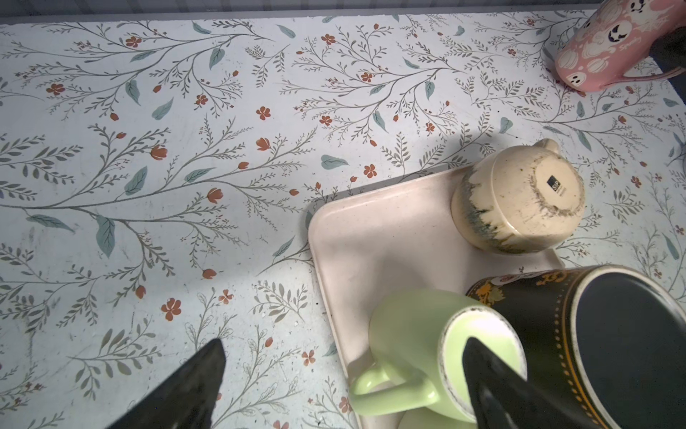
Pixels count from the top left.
The handle @ (415, 394) is on the left or the right of the end effector?
right
what depth is the handle @ (415, 394) at
Use cm. Leave out the unit.
14.5
how much distance between gripper fingers and the tray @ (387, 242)
Use cm. Leave out the unit.
17.5
